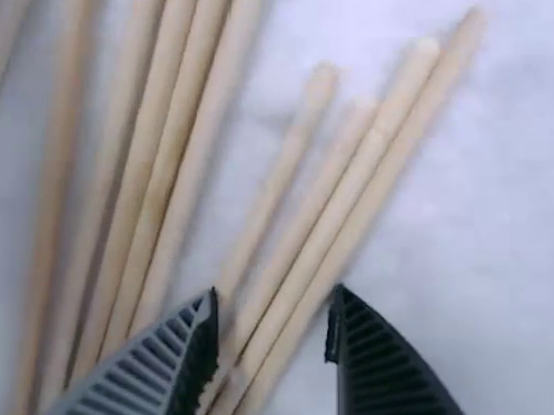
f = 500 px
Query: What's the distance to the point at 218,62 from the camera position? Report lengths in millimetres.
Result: 116 mm
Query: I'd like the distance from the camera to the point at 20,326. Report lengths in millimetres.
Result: 140 mm
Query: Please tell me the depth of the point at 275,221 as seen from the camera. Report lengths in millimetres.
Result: 132 mm
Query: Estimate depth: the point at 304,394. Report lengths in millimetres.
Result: 143 mm
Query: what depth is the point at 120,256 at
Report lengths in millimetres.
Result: 134 mm
